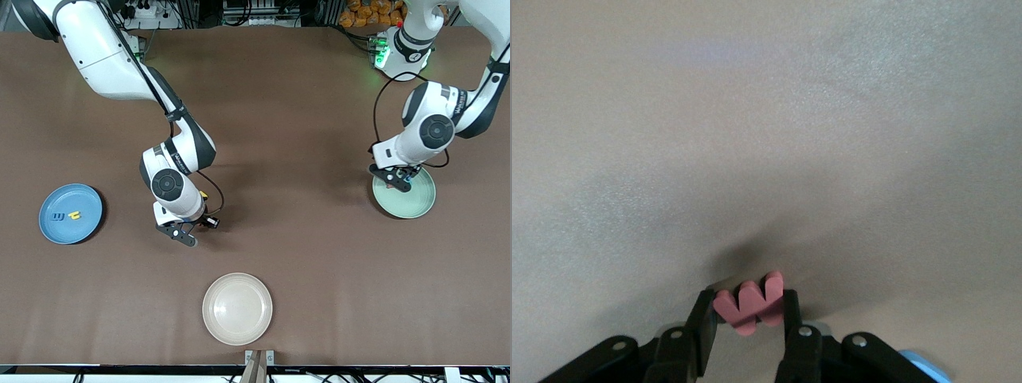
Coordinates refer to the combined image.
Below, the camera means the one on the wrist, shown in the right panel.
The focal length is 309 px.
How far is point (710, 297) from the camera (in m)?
0.151
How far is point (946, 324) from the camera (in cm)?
15.6
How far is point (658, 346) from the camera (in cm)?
10.9
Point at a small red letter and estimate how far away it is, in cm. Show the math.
Pixel: (750, 308)
Endpoints: (721, 317), (782, 295)
Apparent size = sqrt((782 - 721)^2 + (317 - 295)^2) = 65 px
Actual size ≈ 3.2 cm
Depth = focal length * actual size / apparent size = 309 * 3.2 / 65 = 15.2 cm
